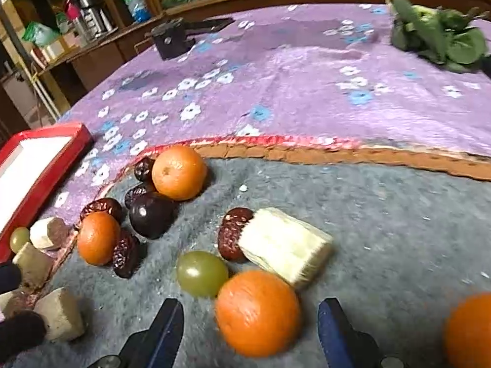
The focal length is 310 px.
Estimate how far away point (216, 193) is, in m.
0.19
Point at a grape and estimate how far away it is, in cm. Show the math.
Position in the image: (200, 272)
Edge pixels: (188, 293), (212, 253)
Size in pixels = sqrt((212 - 188)^2 + (293 - 253)^2) = 47 px
Actual size: about 2.3 cm
Depth = focal length * actual size / size in pixels = 310 * 2.3 / 47 = 15.2 cm
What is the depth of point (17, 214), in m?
0.23
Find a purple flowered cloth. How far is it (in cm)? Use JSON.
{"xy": [302, 67], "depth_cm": 29.0}
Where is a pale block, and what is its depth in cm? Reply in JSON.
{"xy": [285, 248], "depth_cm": 12.9}
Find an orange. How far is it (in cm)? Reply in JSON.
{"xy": [258, 319], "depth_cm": 11.0}
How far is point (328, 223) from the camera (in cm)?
16.1
